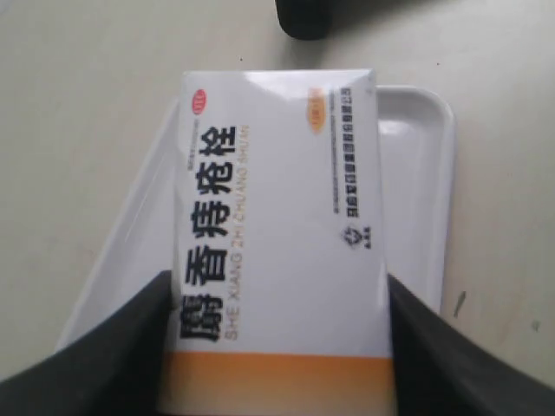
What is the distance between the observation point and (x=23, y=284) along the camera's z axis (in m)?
0.28

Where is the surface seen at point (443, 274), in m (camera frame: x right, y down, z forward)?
(0.084, 0.043, 0.214)

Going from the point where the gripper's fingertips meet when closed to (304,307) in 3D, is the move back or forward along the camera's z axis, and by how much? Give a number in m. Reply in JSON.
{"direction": "back", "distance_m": 0.027}

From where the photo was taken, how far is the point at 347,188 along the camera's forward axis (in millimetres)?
101

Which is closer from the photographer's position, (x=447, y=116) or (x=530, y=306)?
(x=530, y=306)

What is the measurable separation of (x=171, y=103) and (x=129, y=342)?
0.907 ft

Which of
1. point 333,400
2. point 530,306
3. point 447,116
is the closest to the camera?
point 333,400

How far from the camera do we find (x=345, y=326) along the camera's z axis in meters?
0.09

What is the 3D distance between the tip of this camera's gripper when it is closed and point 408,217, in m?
0.13

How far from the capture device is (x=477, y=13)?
0.29 metres

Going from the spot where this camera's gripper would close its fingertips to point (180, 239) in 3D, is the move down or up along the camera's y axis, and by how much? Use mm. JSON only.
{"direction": "up", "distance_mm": 20}

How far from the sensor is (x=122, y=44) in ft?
1.28

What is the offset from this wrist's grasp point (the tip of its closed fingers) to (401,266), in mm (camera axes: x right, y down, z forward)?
(63, 8, 100)

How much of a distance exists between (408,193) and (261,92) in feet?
0.50

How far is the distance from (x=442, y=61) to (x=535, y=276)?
145 millimetres

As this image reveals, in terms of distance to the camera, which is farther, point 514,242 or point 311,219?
point 514,242

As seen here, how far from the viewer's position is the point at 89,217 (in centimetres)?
29.8

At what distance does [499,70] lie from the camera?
0.26m

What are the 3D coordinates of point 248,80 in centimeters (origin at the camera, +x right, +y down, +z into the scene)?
(-0.7, -2.9, 11.2)

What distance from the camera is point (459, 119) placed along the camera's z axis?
0.834 feet

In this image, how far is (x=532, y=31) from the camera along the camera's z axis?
10.67 inches

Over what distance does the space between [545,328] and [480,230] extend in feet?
0.17

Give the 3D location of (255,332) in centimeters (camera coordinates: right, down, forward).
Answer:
(-0.4, 2.8, 8.4)

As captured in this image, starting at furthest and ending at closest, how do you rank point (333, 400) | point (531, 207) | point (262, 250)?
point (531, 207) → point (262, 250) → point (333, 400)

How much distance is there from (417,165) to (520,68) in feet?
0.29

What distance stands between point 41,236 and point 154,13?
0.23m
